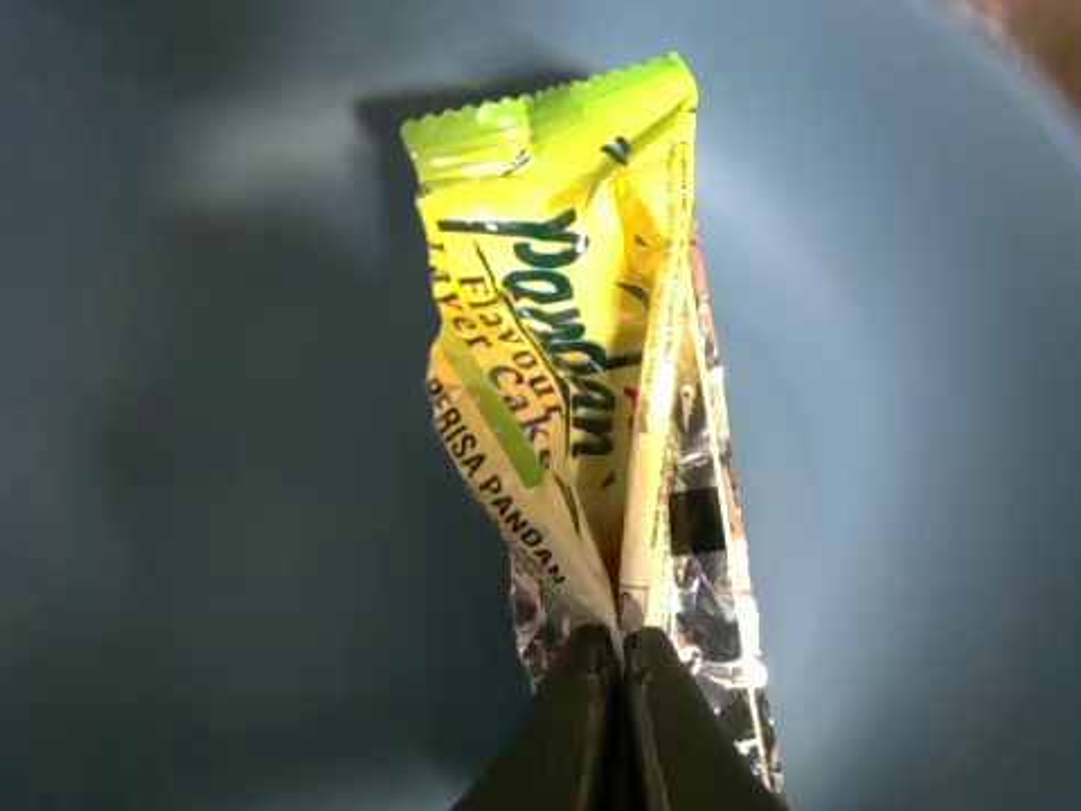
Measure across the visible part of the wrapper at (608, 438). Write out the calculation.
True size ≈ 4.0 cm
Edges: (451, 458), (726, 424)
Apparent size = √((726 − 451)² + (458 − 424)²) = 277 px
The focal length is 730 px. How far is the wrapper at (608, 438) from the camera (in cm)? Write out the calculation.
Distance = focal length × true size / apparent size = 730 × 4.0 / 277 = 10.5 cm
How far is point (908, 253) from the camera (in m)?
0.13
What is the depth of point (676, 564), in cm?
10.3
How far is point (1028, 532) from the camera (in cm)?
12.4
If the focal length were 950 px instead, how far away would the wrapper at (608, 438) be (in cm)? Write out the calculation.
Distance = focal length × true size / apparent size = 950 × 4.0 / 277 = 13.7 cm
